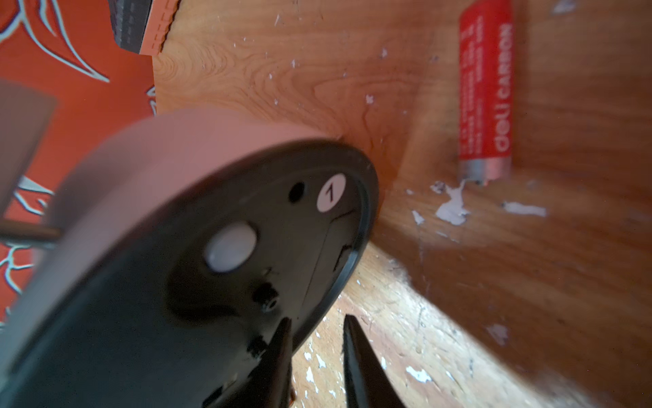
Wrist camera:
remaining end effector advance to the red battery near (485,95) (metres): 0.01
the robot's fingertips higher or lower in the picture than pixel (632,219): lower
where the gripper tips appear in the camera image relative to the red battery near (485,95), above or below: below
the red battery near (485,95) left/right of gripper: right
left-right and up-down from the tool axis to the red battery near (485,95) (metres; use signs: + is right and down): 0.05, -0.08
